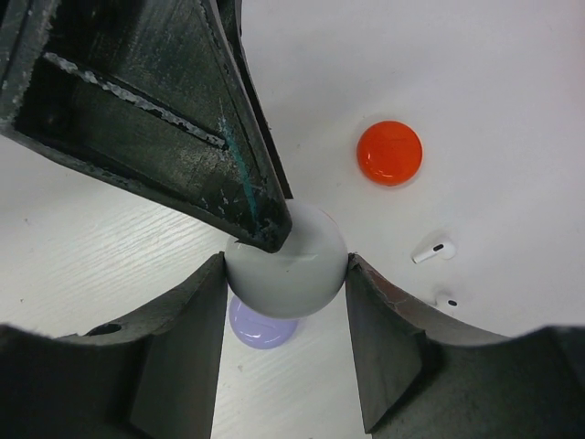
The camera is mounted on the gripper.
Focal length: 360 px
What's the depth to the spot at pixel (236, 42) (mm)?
Depth: 135 millimetres.

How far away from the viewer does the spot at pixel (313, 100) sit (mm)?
It's about 285 millimetres away.

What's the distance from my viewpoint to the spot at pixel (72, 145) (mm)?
93 millimetres from the camera.

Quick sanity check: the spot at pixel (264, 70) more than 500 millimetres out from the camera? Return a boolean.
False

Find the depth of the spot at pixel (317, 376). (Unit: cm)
Close to 25.5 centimetres.

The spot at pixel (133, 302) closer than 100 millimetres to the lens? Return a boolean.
False

